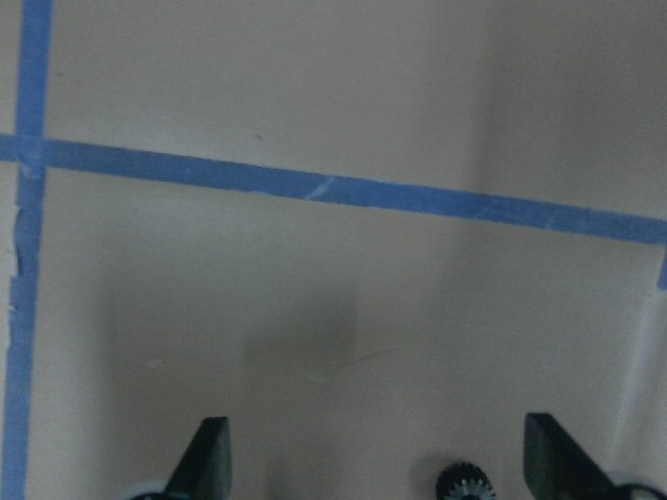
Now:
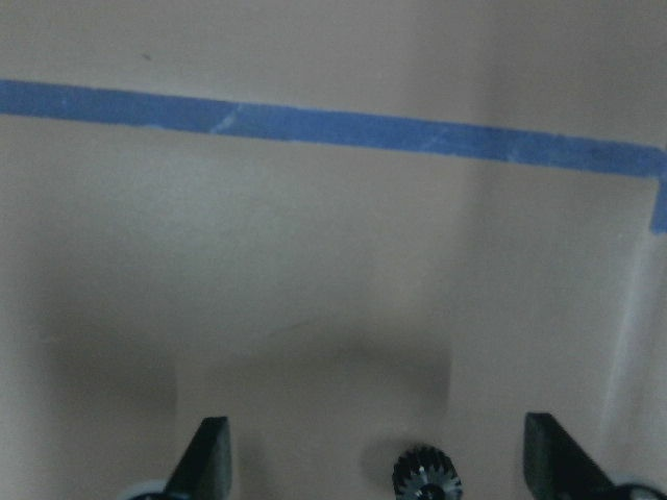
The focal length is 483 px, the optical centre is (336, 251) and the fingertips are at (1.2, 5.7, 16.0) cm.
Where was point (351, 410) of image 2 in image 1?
[404, 431]
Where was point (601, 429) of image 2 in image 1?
[612, 451]
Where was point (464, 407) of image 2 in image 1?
[498, 431]
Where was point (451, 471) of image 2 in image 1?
[488, 484]
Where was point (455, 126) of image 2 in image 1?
[503, 199]
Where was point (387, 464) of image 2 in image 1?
[432, 477]
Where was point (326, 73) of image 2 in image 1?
[401, 155]
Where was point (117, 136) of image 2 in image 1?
[226, 198]
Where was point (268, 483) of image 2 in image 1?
[330, 491]
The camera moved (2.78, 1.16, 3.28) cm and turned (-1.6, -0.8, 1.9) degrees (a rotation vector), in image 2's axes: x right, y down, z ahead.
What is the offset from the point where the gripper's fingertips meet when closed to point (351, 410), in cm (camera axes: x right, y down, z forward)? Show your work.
In image 1: (404, 431)
Lens distortion: small
Corrected for the turn = (404, 431) rotated by (1.6, 0.8, -1.9) degrees = (416, 414)
Shift in x = 416 − 351 = 65 px
Pixels from centre = 416 − 336 = 80 px
Depth = (focal length × move right − pixels from centre × move ahead) / shift = (483 × 2.78 − 80 × 3.28) / 65 = (1342.74 − 262.4) / 65 = 1080.34 / 65 = 16.6 cm
Right of the camera = (x − centre x) × depth / focal length = (351 − 336) × 16.6 / 483 = 0.5 cm
Down from the camera = (y − centre y) × depth / focal length = (410 − 251) × 16.6 / 483 = 5.5 cm
Offset = (right, down, depth) − fingertips = (0.5, 5.5, 16.6) − (1.2, 5.7, 16.0) = (-0.7, -0.2, 0.6) cm
Is that point where the fingertips would close? maybe
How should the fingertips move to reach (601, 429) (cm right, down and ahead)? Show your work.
In image 1: (612, 451)
Lens distortion: small
Corrected for the turn = (612, 451) rotated by (1.6, 0.8, -1.9) degrees = (624, 428)
Shift in x = 624 − 601 = 23 px
Pixels from centre = 624 − 336 = 288 px
Depth = (focal length × move right − pixels from centre × move ahead) / shift = (483 × 2.78 − 288 × 3.28) / 23 = (1342.74 − 944.64) / 23 = 398.1 / 23 = 17.3 cm
Right of the camera = (x − centre x) × depth / focal length = (601 − 336) × 17.3 / 483 = 9.5 cm
Down from the camera = (y − centre y) × depth / focal length = (429 − 251) × 17.3 / 483 = 6.4 cm
Offset = (right, down, depth) − fingertips = (9.5, 6.4, 17.3) − (1.2, 5.7, 16.0) = (8.3, 0.7, 1.3) cm
Is that point where the fingertips would close? no
